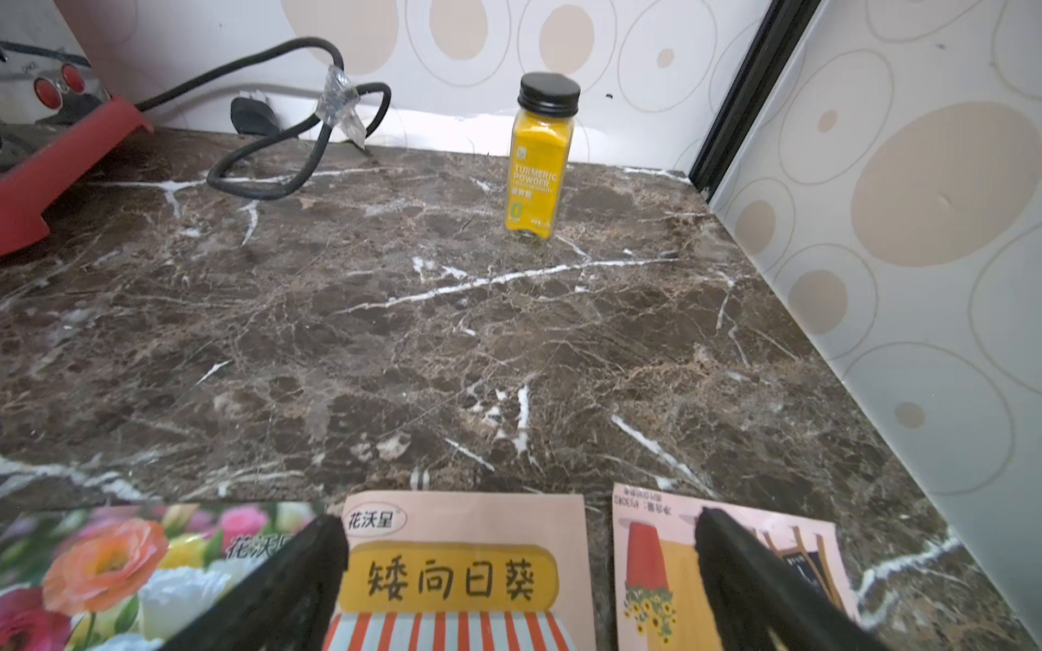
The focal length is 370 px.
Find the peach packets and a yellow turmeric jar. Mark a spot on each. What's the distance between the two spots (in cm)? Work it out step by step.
Peach packets: pixel (462, 563), depth ≈ 15.5 cm
Yellow turmeric jar: pixel (539, 163), depth ≈ 26.6 cm
Gap across the image ≈ 20.7 cm
Depth gap = 26.6 - 15.5 = 11.1 cm
Total distance = √(gap across the image² + depth gap²) = √(20.7² + 11.1²) = 23.5 cm
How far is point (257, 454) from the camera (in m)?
0.18
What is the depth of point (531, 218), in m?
0.30
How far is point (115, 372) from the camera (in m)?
0.19
